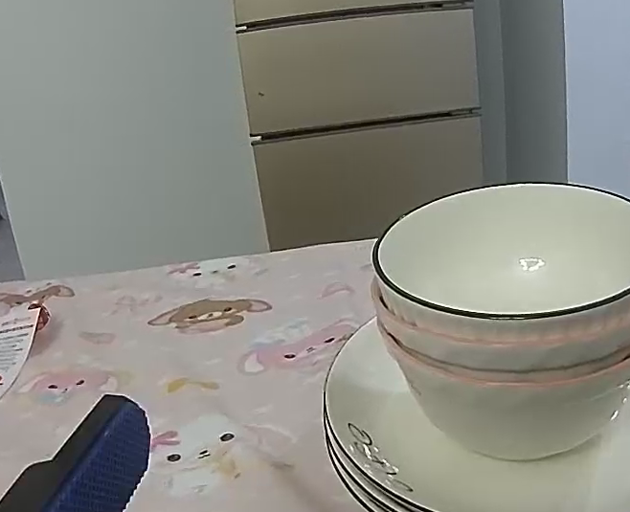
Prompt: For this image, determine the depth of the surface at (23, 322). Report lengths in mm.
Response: From the viewpoint of this photo, the surface at (23, 322) is 440 mm away.

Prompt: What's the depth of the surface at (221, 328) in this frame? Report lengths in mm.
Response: Looking through the camera, the surface at (221, 328) is about 437 mm away.

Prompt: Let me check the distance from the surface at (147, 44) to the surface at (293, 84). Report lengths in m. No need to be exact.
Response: The estimated distance from the surface at (293, 84) to the surface at (147, 44) is 0.70 m.

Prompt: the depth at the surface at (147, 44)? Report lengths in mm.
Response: The surface at (147, 44) appears at a camera distance of 1679 mm.

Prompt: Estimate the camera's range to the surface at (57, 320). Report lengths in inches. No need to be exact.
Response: From the viewpoint of this photo, the surface at (57, 320) is 19 in away.

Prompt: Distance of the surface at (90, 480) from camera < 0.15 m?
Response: Yes.

